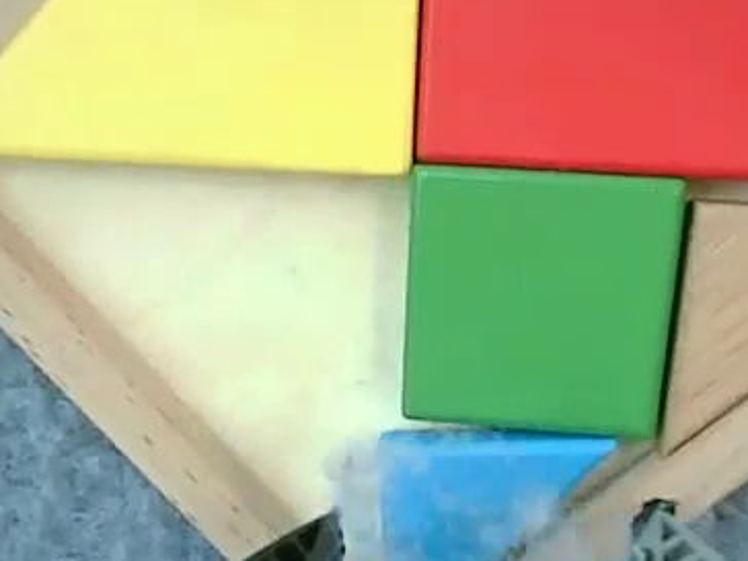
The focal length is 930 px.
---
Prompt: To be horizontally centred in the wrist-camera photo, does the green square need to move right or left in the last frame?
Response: left

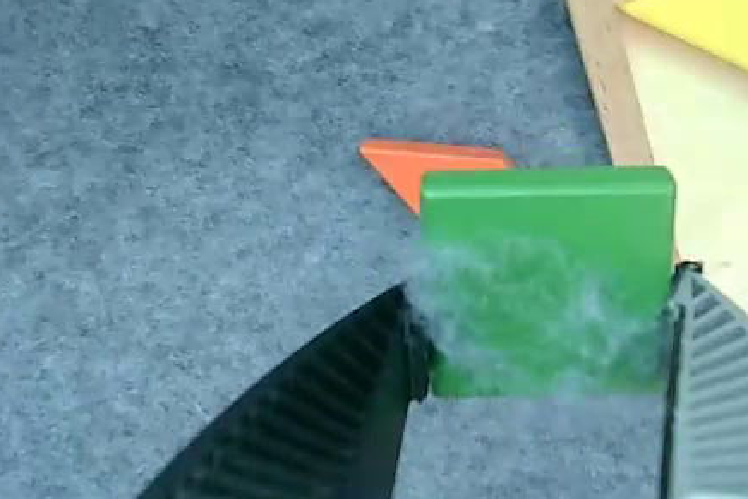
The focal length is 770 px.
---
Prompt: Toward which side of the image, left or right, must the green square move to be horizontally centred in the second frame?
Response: left

